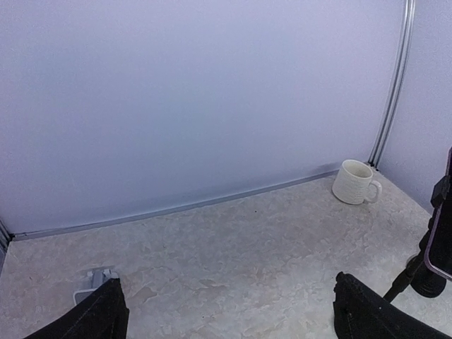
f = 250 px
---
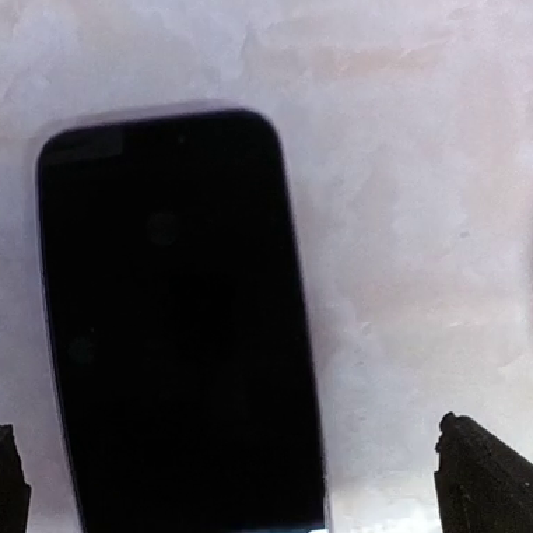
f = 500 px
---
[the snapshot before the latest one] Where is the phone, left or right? Right.
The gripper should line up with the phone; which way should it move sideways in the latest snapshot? Left.
